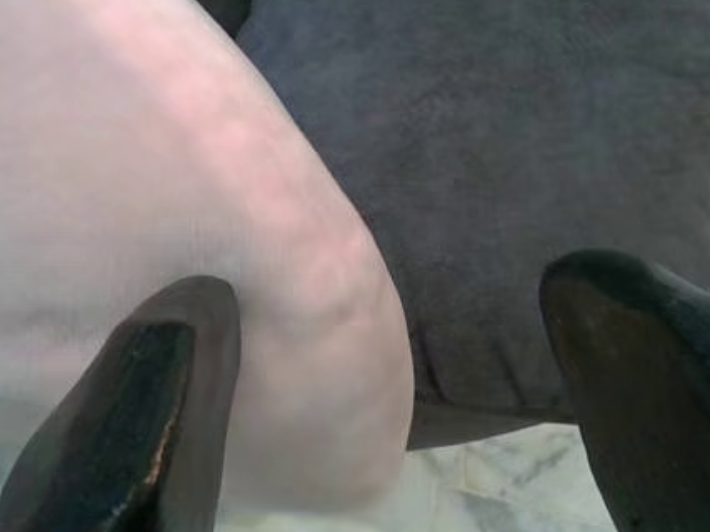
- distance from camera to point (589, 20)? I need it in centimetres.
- 31.7 centimetres
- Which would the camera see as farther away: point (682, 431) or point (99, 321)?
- point (99, 321)
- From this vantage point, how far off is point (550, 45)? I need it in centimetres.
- 30.4 centimetres
